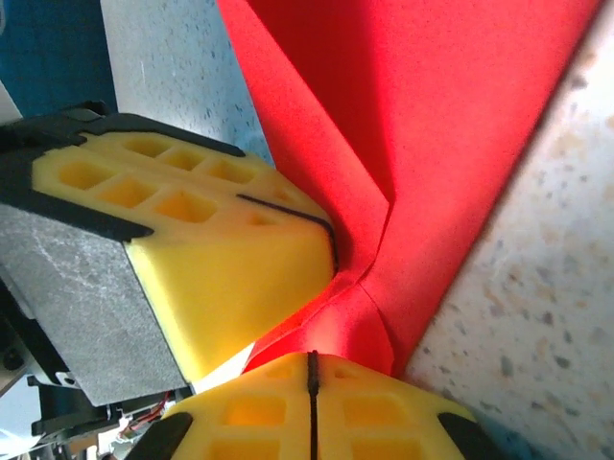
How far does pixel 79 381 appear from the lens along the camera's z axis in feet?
0.28

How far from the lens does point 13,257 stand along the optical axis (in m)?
0.07

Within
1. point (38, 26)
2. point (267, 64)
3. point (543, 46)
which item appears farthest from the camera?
point (38, 26)

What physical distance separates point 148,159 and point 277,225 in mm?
37

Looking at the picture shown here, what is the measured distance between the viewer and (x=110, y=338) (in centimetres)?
7.4

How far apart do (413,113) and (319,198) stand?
0.03 m

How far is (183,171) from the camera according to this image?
0.09m

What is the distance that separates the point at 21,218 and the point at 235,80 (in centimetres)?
9.1

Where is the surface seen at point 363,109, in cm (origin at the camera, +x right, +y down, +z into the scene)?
(1.0, -2.3, 7.0)

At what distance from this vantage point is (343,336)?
0.295ft

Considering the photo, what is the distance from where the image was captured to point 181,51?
192 millimetres

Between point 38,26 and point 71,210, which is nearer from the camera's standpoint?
point 71,210

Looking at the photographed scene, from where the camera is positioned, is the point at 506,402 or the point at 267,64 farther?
the point at 267,64

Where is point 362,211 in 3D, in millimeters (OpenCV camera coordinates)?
(11, -5, 76)

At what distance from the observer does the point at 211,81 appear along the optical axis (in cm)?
15.8

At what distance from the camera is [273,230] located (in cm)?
7.4

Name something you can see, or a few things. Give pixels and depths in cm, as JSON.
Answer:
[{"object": "paper", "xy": [422, 144], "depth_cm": 6.2}]

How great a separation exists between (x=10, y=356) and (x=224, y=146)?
79 mm
